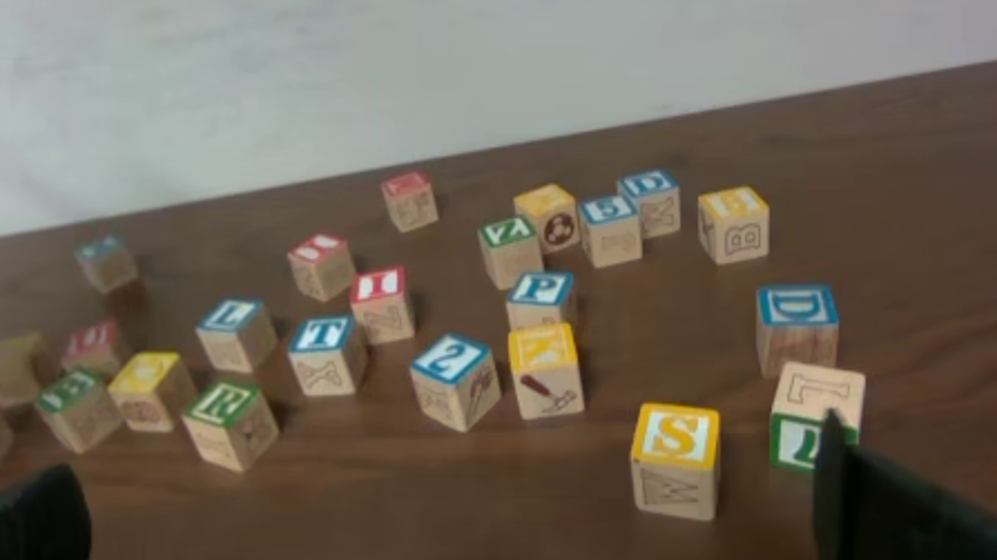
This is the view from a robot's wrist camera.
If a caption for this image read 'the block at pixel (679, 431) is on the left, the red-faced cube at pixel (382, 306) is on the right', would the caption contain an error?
Yes

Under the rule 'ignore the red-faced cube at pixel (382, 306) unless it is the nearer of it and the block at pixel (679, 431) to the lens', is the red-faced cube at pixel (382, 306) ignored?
Yes

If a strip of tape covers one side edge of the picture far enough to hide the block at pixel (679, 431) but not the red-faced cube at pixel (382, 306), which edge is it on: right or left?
Right

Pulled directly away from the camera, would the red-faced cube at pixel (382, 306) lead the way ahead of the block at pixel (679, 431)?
Yes

